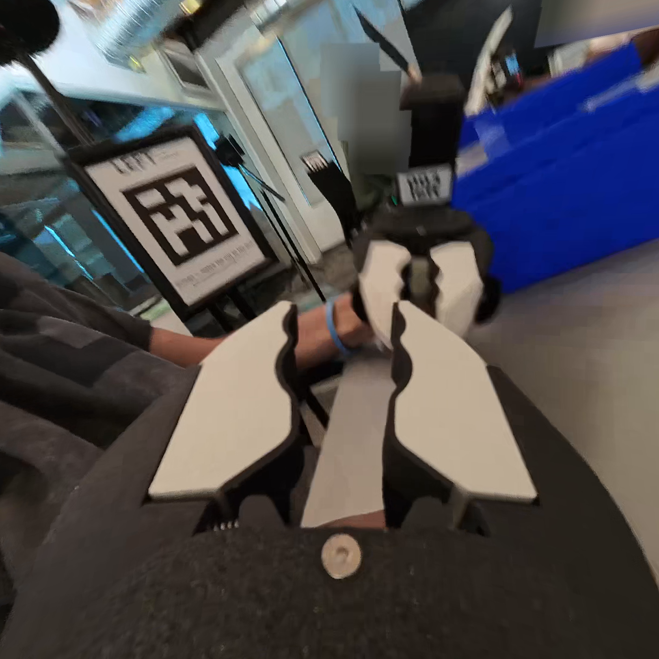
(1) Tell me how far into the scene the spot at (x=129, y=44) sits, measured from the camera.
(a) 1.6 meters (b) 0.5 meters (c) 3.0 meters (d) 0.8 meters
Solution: c
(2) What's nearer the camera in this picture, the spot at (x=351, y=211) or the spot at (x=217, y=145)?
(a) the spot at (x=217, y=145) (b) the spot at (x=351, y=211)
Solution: b
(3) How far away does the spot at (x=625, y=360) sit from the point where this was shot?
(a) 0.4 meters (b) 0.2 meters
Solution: b
